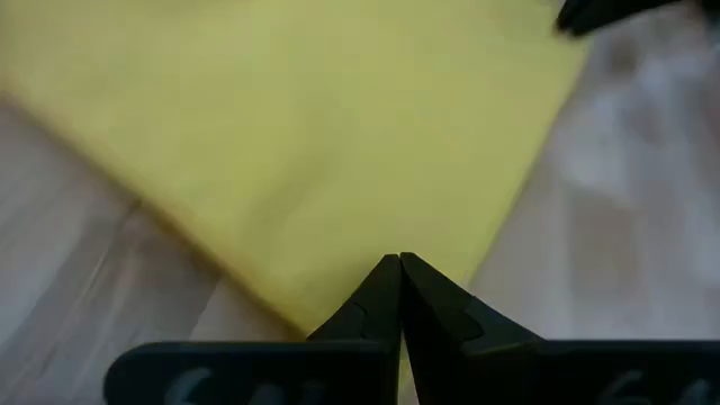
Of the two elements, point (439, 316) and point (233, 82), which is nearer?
point (439, 316)

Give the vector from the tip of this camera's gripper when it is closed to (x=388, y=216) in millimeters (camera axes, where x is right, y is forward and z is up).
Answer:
(-1, 26, 15)

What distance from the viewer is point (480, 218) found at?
6.03 inches

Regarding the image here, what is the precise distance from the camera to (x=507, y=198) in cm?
16.6

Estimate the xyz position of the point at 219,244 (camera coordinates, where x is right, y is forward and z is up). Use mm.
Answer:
(-43, 110, -12)

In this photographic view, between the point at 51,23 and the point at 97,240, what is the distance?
0.079 metres

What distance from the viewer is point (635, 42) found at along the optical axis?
0.350m

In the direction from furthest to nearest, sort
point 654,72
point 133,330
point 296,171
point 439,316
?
point 654,72, point 296,171, point 133,330, point 439,316

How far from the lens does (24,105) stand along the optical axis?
0.110 meters

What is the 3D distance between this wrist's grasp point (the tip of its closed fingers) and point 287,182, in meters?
0.049

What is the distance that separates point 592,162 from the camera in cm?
21.7

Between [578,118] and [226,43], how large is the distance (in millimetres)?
217

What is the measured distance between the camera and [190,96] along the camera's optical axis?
0.128 meters

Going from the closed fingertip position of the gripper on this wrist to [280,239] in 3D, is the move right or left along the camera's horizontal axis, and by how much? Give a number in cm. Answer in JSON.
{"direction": "left", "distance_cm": 3.7}

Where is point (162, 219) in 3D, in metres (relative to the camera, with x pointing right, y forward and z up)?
(-0.061, 0.110, -0.004)

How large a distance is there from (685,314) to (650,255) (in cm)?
3.1

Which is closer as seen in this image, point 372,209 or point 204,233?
point 204,233

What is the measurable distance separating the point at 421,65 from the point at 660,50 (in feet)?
1.116

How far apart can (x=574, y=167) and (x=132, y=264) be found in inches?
8.59

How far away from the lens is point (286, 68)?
0.150 meters

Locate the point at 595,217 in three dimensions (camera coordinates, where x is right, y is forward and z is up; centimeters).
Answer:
(12.4, 19.2, -0.6)

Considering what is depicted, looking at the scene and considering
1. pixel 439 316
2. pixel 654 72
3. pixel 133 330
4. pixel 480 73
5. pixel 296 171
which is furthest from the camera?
pixel 654 72

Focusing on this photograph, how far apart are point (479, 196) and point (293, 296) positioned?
0.093m

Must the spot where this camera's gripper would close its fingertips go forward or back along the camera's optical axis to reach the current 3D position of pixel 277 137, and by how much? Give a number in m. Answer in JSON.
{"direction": "forward", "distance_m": 0.024}

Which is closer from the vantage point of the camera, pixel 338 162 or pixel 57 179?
pixel 57 179

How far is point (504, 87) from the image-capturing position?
0.202m

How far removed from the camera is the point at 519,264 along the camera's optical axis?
0.157 m
